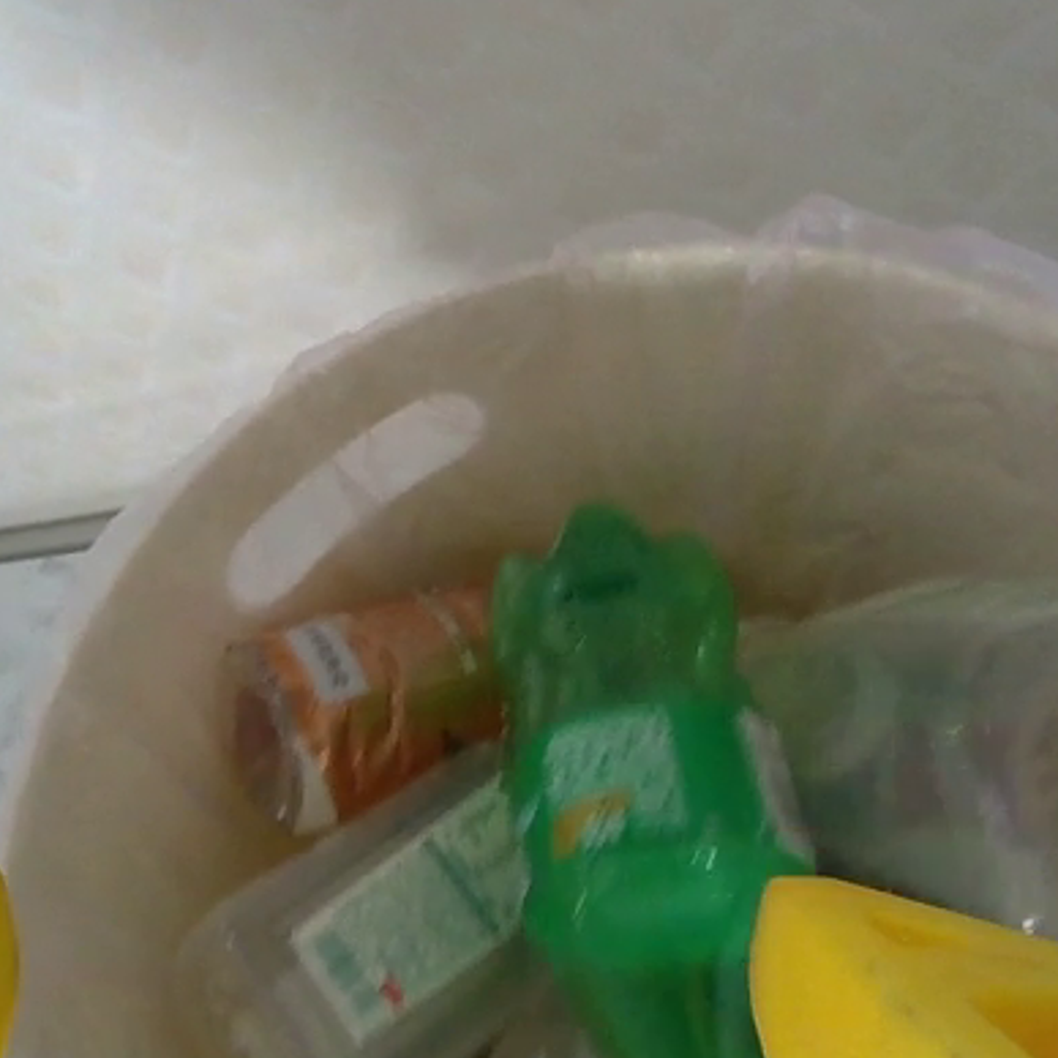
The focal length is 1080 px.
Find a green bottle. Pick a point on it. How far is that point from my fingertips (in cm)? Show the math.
Where the fingertips would meet: at (385, 927), depth ≈ 9.3 cm
Green bottle: at (647, 792), depth ≈ 20.8 cm
Forward = object depth − fingertip depth = 20.8 − 9.3 = 11.5 cm
Right of the fingertips ≈ 5.2 cm
Down from the fingertips ≈ 1.8 cm
Distance = √(forward² + right² + down²) = √(11.5² + 5.2² + 1.8²) = 12.7 cm
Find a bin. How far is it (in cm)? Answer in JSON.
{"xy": [873, 424], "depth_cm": 26.5}
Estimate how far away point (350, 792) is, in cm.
27.2
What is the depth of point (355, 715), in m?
0.273
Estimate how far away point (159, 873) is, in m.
0.279
